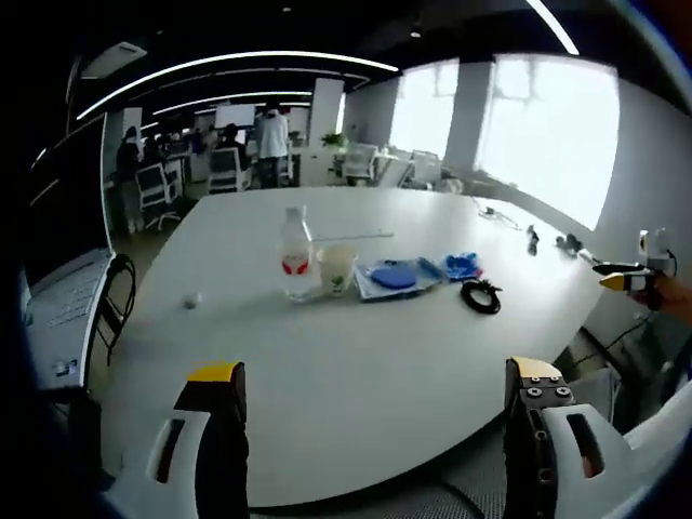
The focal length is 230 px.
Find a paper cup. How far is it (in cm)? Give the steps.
Position in the image: (332, 254)
Edge pixels: (336, 245), (336, 295)
Span in pixels = 295 − 245 = 50 px
Actual span ≈ 9.5 cm
Depth = focal length × actual span / span in pixels = 230 × 9.5 / 50 = 43.7 cm
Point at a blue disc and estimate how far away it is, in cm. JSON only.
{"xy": [395, 278], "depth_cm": 49.9}
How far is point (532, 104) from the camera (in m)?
1.553
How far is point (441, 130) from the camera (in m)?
3.005
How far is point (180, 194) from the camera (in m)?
2.471
